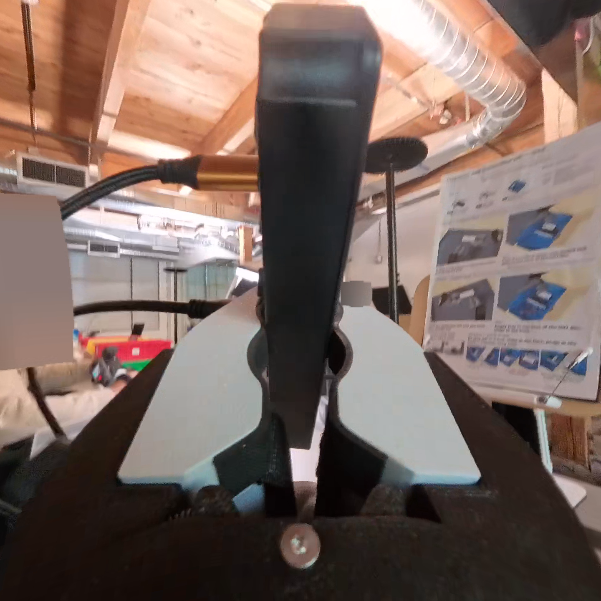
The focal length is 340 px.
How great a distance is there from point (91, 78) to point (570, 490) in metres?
4.639

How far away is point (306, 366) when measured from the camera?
0.352 ft

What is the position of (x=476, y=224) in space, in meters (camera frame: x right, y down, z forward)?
(0.343, -0.144, 0.661)

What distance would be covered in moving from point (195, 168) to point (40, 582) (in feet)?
0.304

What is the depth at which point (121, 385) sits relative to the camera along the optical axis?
98.7cm

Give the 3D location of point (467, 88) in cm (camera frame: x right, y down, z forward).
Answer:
(122.1, -152.5, 251.6)

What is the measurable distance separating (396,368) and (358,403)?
0.017 metres

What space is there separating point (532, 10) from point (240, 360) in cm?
261.5

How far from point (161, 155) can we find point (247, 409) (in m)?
5.688

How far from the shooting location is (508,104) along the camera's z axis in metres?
2.716

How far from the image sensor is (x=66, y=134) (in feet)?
14.603

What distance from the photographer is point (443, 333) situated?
2.121 ft

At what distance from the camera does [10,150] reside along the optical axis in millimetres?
4382

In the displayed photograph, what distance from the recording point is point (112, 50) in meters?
2.898

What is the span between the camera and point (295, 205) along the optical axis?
7.3 centimetres

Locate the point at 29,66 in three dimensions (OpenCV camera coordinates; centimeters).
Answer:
(-248.1, -212.0, 318.4)

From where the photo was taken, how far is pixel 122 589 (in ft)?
0.142

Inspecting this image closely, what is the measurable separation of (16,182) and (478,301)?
5002 millimetres
